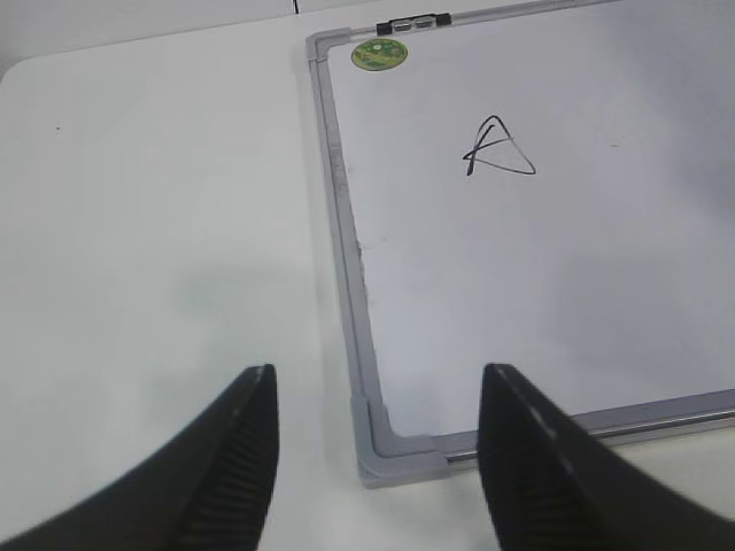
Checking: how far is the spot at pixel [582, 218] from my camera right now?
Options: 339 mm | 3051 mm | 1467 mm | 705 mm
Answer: 339 mm
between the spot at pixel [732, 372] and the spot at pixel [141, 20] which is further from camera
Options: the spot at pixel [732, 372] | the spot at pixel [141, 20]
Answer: the spot at pixel [141, 20]
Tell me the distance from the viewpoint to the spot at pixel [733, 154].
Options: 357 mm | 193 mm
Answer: 357 mm
